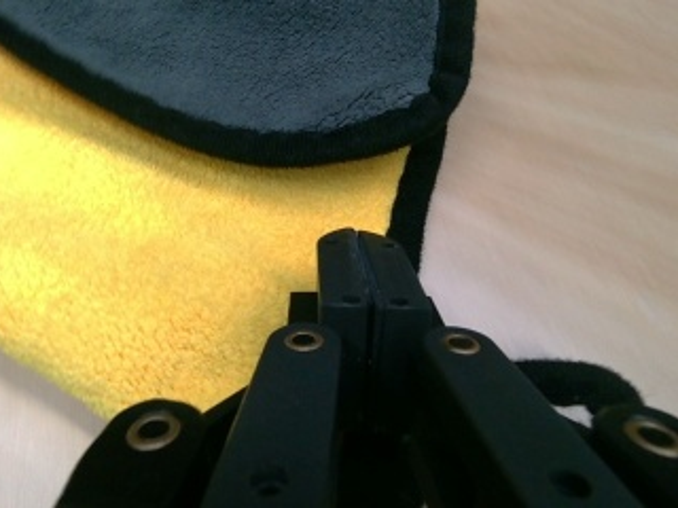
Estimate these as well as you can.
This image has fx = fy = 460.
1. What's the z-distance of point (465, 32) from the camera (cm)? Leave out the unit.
15.6
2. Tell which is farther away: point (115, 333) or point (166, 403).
point (115, 333)
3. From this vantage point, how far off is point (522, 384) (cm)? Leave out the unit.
6.3
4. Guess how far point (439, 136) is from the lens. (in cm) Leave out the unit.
14.1
